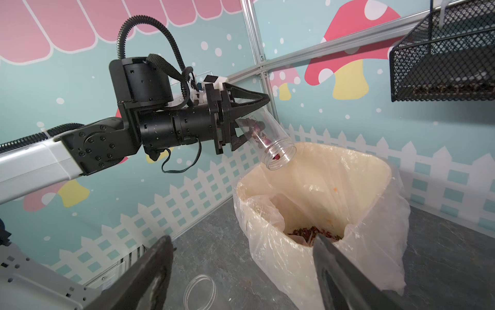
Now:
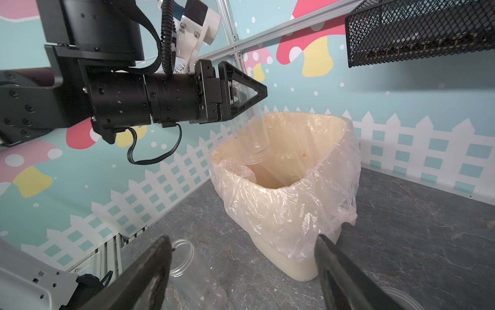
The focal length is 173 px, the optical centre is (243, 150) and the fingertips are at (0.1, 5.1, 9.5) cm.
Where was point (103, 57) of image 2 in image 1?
[151, 103]
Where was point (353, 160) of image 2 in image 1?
[400, 215]
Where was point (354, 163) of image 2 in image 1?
[402, 219]
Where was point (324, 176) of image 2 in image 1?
[366, 238]
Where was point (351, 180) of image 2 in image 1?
[398, 239]
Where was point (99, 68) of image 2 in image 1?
[145, 111]
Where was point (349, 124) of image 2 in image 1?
[394, 170]
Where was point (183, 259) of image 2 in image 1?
[205, 300]
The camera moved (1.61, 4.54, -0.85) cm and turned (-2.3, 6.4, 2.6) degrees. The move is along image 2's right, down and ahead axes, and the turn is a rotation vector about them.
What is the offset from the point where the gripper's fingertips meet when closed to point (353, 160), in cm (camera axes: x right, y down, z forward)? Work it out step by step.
In image 1: (400, 215)
Lens distortion: small, but non-square pixels can throw off triangulation
Depth by eye ≈ 25.2 cm
Right of the camera = (x − centre x) × depth ÷ focal length = (353 − 243) × 25.2 ÷ 173 = 16.0 cm
Down from the camera = (y − centre y) × depth ÷ focal length = (160 − 150) × 25.2 ÷ 173 = 1.5 cm
Offset = (right, down, depth) − fingertips = (16.0, 1.5, 25.2) − (0.1, 5.1, 9.5) = (15.9, -3.6, 15.7) cm
Is that point where the fingertips would close? no
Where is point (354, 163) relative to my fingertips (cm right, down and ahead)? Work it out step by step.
In image 1: (402, 219)
Lens distortion: small, but non-square pixels can throw off triangulation
Depth by eye ≈ 25.3 cm
Right of the camera = (x − centre x) × depth ÷ focal length = (354 − 243) × 25.3 ÷ 173 = 16.2 cm
Down from the camera = (y − centre y) × depth ÷ focal length = (163 − 150) × 25.3 ÷ 173 = 1.9 cm
Offset = (right, down, depth) − fingertips = (16.2, 1.9, 25.3) − (0.1, 5.1, 9.5) = (16.1, -3.2, 15.8) cm
Is that point where the fingertips would close? no
